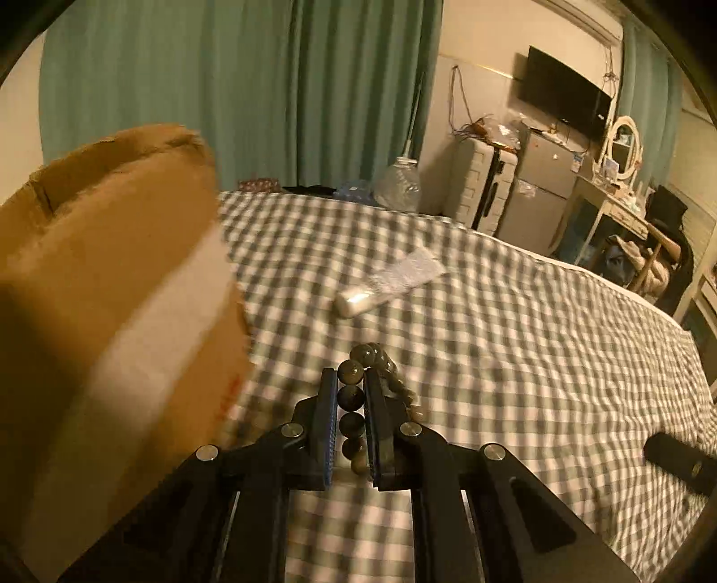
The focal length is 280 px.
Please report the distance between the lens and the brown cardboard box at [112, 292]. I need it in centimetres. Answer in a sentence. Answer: In this image, the depth of the brown cardboard box at [112, 292] is roughly 5.0 centimetres.
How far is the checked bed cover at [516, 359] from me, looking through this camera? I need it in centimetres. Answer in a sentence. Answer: The distance between the lens and the checked bed cover at [516, 359] is 19.2 centimetres.
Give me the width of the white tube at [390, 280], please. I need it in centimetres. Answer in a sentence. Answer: The estimated width of the white tube at [390, 280] is 2.4 centimetres.
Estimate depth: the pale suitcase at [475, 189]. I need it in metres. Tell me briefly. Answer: The depth of the pale suitcase at [475, 189] is 1.255 metres.
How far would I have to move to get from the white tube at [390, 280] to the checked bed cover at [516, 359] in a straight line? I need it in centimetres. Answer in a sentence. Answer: Between the white tube at [390, 280] and the checked bed cover at [516, 359], the distance is 12.3 centimetres.
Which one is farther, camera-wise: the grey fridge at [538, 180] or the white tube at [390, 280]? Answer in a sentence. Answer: Of the grey fridge at [538, 180] and the white tube at [390, 280], the camera is farther from the grey fridge.
